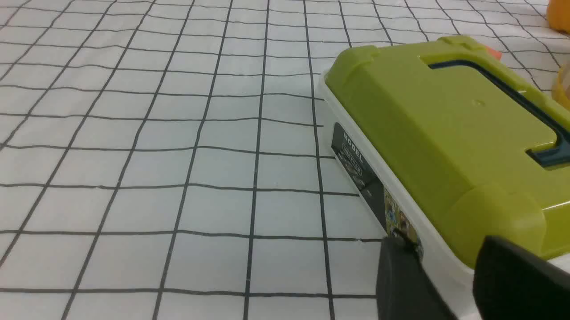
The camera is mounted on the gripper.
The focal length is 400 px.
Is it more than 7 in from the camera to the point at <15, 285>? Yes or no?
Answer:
Yes.
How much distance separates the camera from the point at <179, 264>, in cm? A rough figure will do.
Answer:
27 cm.
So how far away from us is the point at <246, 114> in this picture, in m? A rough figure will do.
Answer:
0.40 m.
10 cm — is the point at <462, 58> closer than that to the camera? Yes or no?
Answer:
No.
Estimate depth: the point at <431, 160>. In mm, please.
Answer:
211 mm.
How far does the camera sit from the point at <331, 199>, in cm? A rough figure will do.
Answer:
32 cm.
